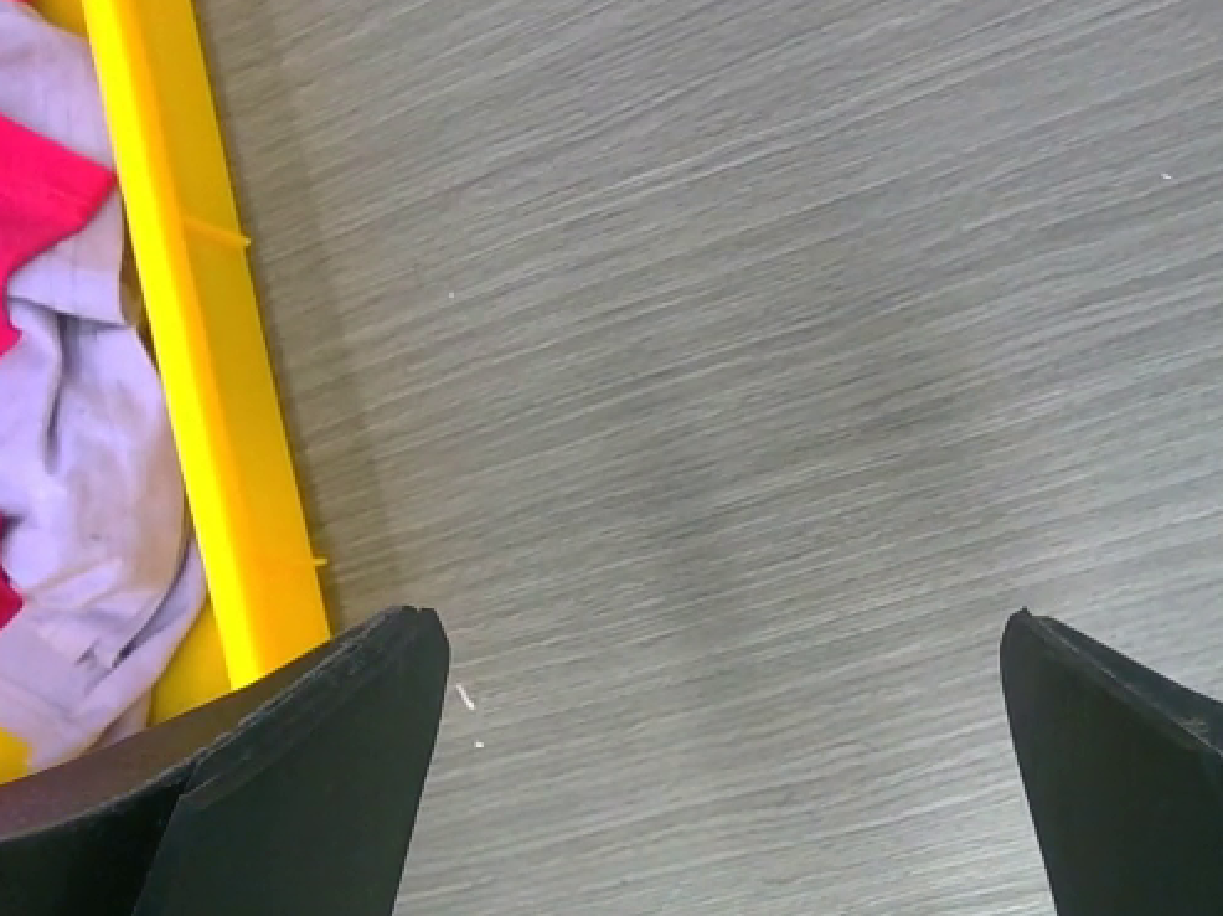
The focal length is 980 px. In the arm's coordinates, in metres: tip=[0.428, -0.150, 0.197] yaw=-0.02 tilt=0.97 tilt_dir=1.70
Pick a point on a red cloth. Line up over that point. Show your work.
Red cloth: at (23, 192)
Going straight down, the gripper lands at: (843, 608)
Error right in the picture: about -0.268 m
Error up in the picture: about 0.141 m
Picture right, in the arm's axes = (cos(yaw), sin(yaw)) = (cos(-0.02), sin(-0.02)) = (1.000, -0.020)
Picture up, in the arm's axes = (-sin(yaw), cos(yaw)) = (0.020, 1.000)
Move = error right * picture right + error up * picture up = -0.268 * (1.000, -0.020) + 0.141 * (0.020, 1.000) = (-0.265, 0.146) m
Target = tip + move = (0.428, -0.150) + (-0.265, 0.146) = (0.163, -0.004) m
Distance to move = sqrt((-0.265)^2 + 0.146^2) = 0.303 m
Lined up before moving (within 0.02 m)? 0.303 >= 0.02, so no
